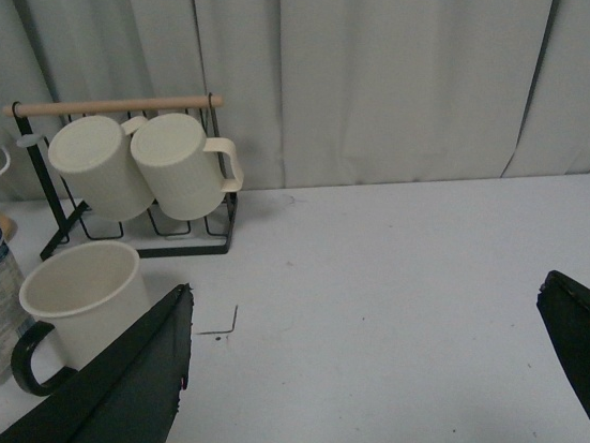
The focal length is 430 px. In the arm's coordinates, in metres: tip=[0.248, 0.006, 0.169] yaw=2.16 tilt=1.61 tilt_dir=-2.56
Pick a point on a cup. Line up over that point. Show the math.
Cup: at (86, 293)
Going straight down, the gripper lands: below the picture
Error right in the picture: about -0.235 m
Error up in the picture: about 0.239 m
Picture right, in the arm's axes = (cos(yaw), sin(yaw)) = (cos(2.16), sin(2.16)) = (-0.556, 0.831)
Picture up, in the arm's axes = (-sin(yaw), cos(yaw)) = (-0.831, -0.556)
Move = error right * picture right + error up * picture up = -0.235 * (-0.556, 0.831) + 0.239 * (-0.831, -0.556) = (-0.068, -0.328) m
New position = tip + move = (0.248, 0.006) + (-0.068, -0.328) = (0.180, -0.322) m
Distance to move = sqrt((-0.068)^2 + (-0.328)^2) = 0.335 m
Lined up before the move (within 0.02 m)? 0.335 >= 0.02, so no
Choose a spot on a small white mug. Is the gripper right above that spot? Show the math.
Small white mug: at (89, 152)
Going straight down, the gripper lands: below the picture
Error right in the picture: about -0.231 m
Error up in the picture: about 0.306 m
Picture right, in the arm's axes = (cos(yaw), sin(yaw)) = (cos(2.16), sin(2.16)) = (-0.556, 0.831)
Picture up, in the arm's axes = (-sin(yaw), cos(yaw)) = (-0.831, -0.556)
Move = error right * picture right + error up * picture up = -0.231 * (-0.556, 0.831) + 0.306 * (-0.831, -0.556) = (-0.126, -0.362) m
New position = tip + move = (0.248, 0.006) + (-0.126, -0.362) = (0.122, -0.356) m
Distance to move = sqrt((-0.126)^2 + (-0.362)^2) = 0.383 m
Lined up (within 0.02 m)? 0.383 >= 0.02, so no
